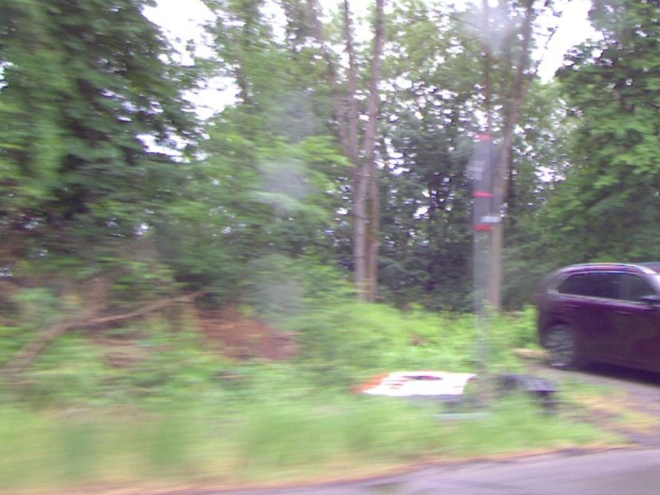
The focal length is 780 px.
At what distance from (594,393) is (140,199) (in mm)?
9681

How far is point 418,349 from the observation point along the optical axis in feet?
46.2

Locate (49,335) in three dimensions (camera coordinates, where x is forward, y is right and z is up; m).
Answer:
(10.35, -3.61, -1.09)

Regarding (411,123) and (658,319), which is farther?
(411,123)

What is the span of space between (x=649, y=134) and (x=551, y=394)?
16.3 meters

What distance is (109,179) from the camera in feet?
52.0

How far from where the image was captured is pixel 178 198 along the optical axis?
15.7 metres

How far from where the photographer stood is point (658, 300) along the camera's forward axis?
424 inches

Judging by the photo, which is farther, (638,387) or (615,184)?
(615,184)

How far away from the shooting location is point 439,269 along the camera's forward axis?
35640 millimetres

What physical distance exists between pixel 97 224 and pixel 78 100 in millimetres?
2475

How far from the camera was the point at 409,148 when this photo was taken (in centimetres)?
3879

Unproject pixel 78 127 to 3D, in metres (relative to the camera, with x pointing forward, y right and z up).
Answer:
(16.90, -5.31, 2.45)

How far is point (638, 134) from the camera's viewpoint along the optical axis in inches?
912

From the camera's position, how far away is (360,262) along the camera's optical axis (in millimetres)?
25958

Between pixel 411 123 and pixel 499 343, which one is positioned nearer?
pixel 499 343

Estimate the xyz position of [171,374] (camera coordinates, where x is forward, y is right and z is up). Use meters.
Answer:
(9.00, -1.78, -1.38)

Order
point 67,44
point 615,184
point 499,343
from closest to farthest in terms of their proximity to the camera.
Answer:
point 499,343 < point 67,44 < point 615,184

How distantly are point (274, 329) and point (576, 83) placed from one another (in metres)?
15.7

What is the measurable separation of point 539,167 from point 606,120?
627 inches

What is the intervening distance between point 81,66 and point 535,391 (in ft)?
40.9

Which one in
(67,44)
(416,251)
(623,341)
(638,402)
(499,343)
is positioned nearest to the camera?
(638,402)

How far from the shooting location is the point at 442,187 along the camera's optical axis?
119ft
